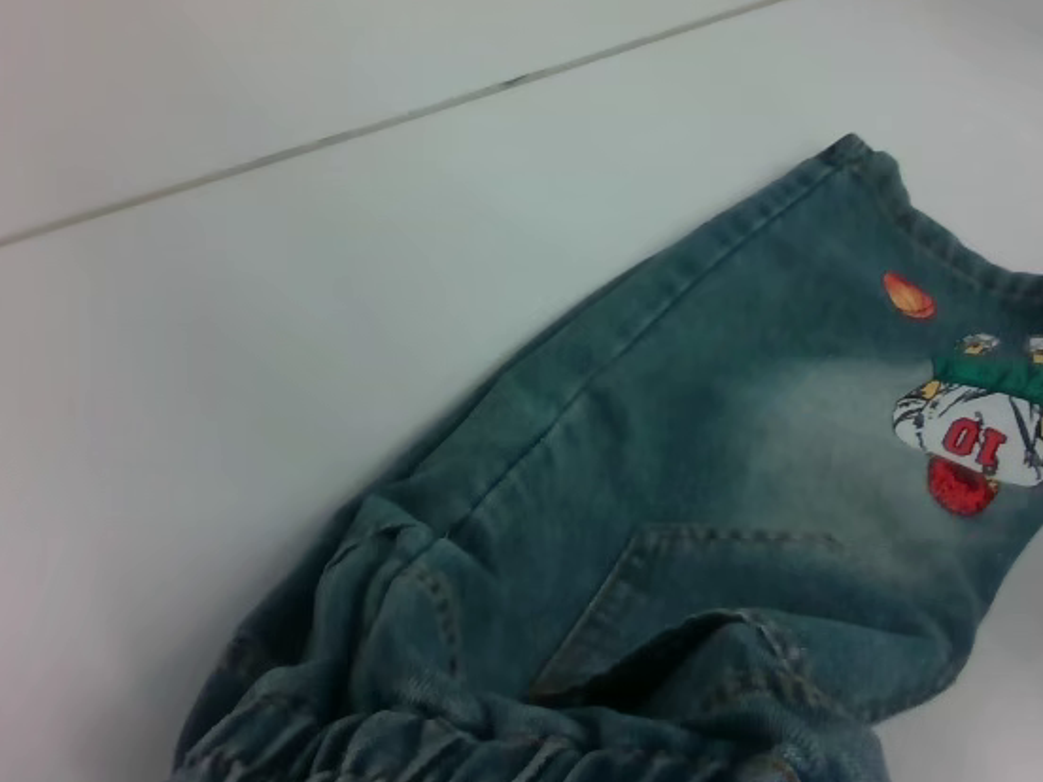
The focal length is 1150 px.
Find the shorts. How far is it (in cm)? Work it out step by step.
Location: (715, 560)
Opposite edges: (418, 440), (885, 720)
Apparent size = sqrt((885 - 418)^2 + (720 - 440)^2) = 545 px
Real size ≈ 17.6 cm
Distance = focal length * real size / apparent size = 1150 * 17.6 / 545 = 37.1 cm
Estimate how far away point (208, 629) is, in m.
0.335
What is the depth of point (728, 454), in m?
0.418
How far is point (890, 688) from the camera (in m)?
0.371
